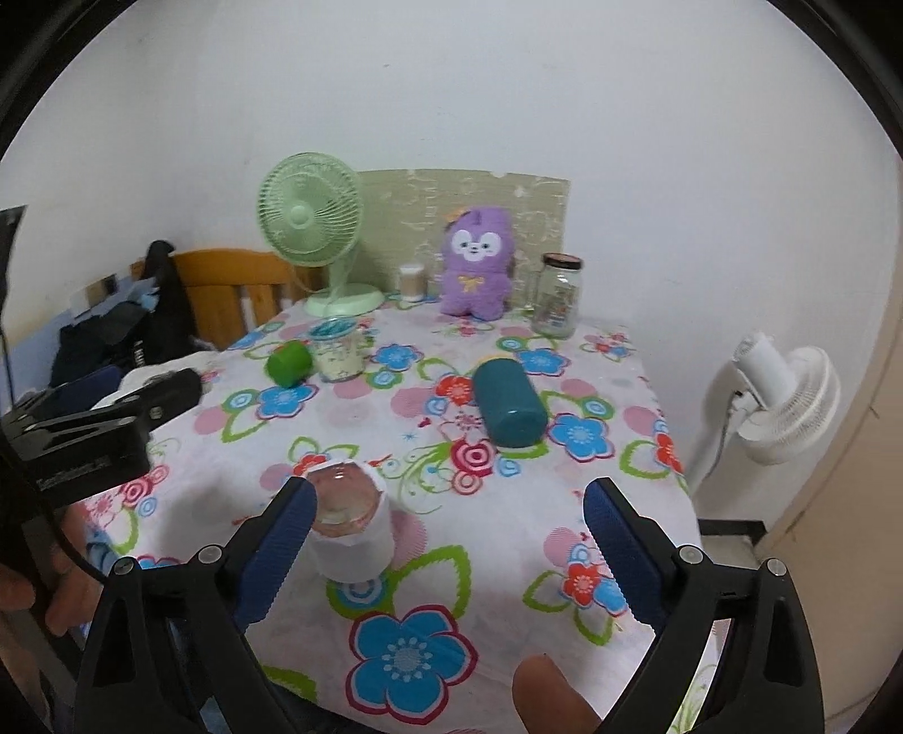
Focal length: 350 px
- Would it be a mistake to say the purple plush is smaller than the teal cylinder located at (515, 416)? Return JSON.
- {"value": "yes"}
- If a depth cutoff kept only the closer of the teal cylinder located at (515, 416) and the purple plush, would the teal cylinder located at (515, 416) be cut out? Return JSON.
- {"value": "no"}
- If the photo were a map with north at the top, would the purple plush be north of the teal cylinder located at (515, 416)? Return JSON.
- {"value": "yes"}
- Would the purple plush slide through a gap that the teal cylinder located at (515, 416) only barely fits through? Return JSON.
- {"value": "no"}
